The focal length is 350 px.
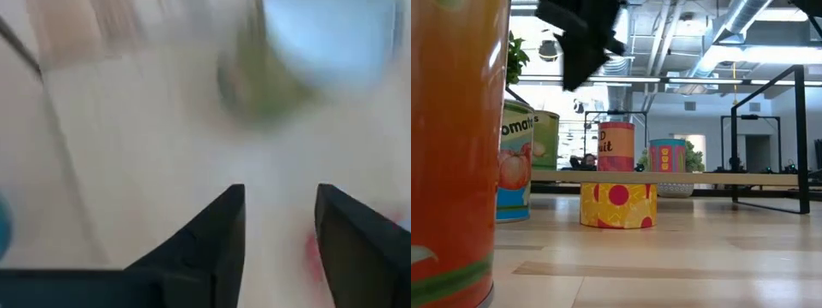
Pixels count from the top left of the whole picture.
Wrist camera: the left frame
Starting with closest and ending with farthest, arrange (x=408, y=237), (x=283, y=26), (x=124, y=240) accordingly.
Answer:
(x=408, y=237) < (x=283, y=26) < (x=124, y=240)

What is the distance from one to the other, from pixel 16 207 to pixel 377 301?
244 mm

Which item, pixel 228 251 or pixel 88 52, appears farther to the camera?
pixel 88 52

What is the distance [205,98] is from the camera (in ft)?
0.741

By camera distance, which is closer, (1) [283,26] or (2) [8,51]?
(1) [283,26]

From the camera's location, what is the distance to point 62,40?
10.38 inches

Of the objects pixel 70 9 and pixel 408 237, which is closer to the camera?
pixel 408 237

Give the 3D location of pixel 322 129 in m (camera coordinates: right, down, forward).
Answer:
(0.083, -0.018, 0.234)

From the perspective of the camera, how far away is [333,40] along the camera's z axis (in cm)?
13.7

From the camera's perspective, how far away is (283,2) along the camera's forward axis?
0.135m

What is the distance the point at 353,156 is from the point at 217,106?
10.2cm

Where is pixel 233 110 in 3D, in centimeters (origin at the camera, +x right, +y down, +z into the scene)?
(1.9, -2.9, 22.7)

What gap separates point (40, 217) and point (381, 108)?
28.1 cm

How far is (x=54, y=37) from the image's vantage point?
0.863 feet

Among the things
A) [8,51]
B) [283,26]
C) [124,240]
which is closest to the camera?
[283,26]

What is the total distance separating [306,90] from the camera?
15.5 centimetres

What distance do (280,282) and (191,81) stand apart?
0.140 metres

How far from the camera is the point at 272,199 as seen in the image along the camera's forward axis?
22.4cm

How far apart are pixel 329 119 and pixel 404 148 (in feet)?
0.340

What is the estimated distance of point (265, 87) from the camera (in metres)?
0.170

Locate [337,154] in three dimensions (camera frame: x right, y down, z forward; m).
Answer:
(0.092, 0.001, 0.232)

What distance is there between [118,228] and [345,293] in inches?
6.23

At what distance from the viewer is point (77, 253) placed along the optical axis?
0.250 metres
